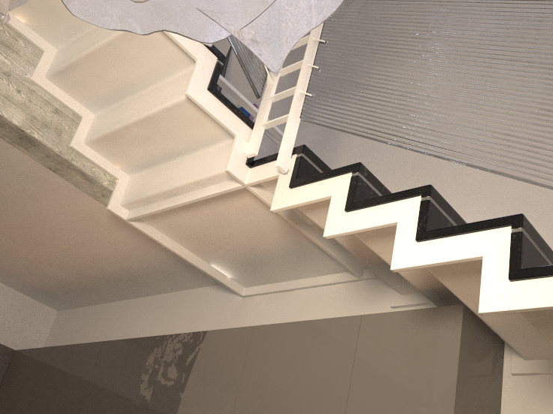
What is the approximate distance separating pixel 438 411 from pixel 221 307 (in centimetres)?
186

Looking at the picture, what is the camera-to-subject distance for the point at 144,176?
3.24m

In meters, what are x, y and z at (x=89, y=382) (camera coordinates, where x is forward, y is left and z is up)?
(3.71, 1.05, -0.99)

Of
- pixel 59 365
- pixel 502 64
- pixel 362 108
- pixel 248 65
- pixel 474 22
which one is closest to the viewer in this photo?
pixel 502 64

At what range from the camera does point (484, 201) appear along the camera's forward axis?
305 centimetres

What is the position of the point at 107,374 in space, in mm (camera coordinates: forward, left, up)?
(3637, 933, -925)

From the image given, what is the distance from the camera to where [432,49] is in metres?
2.33

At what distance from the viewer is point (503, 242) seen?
179 centimetres

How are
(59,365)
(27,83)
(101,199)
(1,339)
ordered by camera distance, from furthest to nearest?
(1,339) → (59,365) → (101,199) → (27,83)

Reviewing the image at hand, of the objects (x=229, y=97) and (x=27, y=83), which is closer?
(x=27, y=83)

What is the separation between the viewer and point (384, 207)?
7.06 feet

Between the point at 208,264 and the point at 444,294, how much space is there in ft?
4.84

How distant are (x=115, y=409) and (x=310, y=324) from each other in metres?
1.26

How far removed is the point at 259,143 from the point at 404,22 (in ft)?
2.41

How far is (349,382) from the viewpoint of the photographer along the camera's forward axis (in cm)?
255

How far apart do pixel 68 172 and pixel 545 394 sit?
2304 millimetres

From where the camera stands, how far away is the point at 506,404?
97.6 inches

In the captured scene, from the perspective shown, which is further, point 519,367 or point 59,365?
point 59,365

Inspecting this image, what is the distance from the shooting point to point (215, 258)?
11.6 ft

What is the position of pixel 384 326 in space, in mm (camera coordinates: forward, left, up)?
(2583, -420, -467)

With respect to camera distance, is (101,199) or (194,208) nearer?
(194,208)

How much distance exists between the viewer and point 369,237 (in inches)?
90.7

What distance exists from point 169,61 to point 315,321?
1256mm
